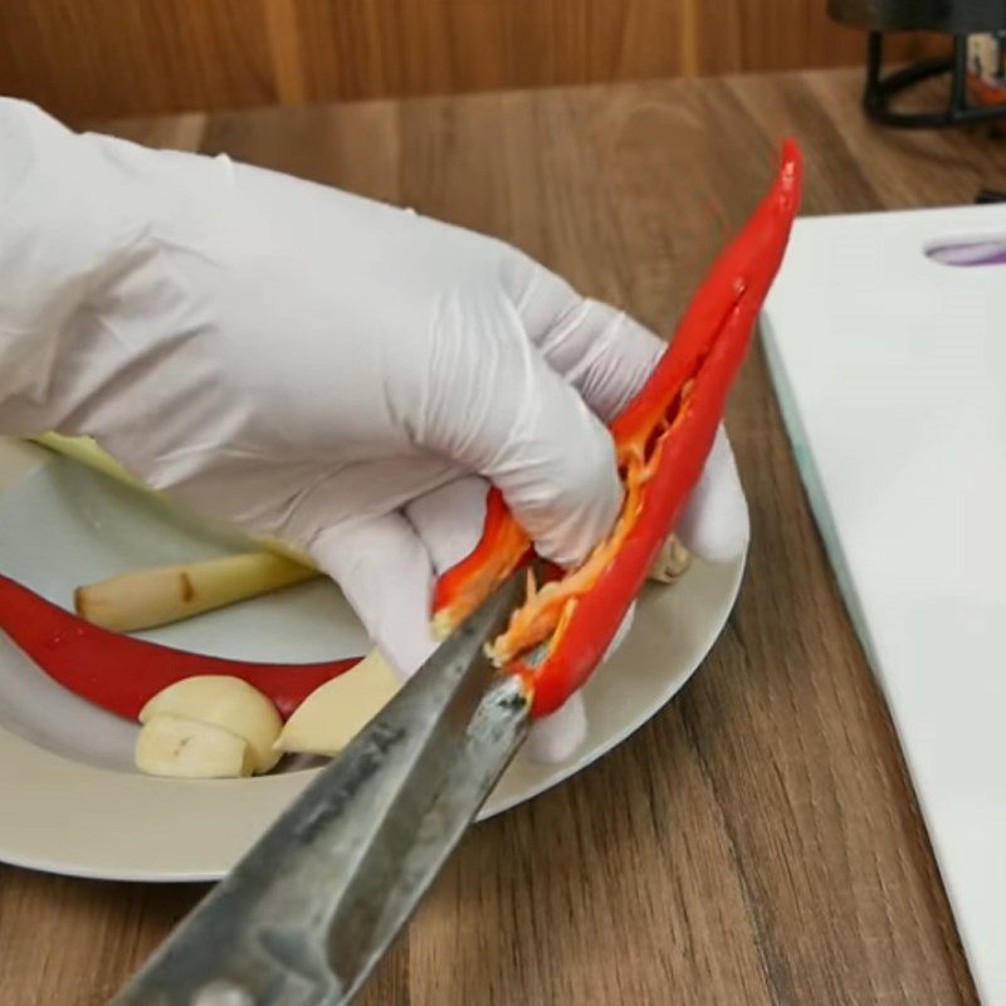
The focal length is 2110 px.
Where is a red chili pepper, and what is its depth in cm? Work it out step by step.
Position in the image: (645, 473)
Opposite edges: (514, 669), (796, 151)
Span in pixels = sqrt((796 - 514)^2 + (669 - 151)^2) = 590 px
Actual span ≈ 12.7 cm
Distance from the camera = focal length * actual span / span in pixels = 2110 * 12.7 / 590 = 45.4 cm
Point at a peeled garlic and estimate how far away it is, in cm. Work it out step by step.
Position in the image: (223, 712)
Opposite edges: (164, 689), (278, 733)
Span in pixels = sqrt((278 - 164)^2 + (733 - 689)^2) = 122 px
Actual span ≈ 2.8 cm
Distance from the camera = focal length * actual span / span in pixels = 2110 * 2.8 / 122 = 48.4 cm
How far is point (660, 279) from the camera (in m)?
0.657
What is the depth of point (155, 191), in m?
0.443
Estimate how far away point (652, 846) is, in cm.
45.6
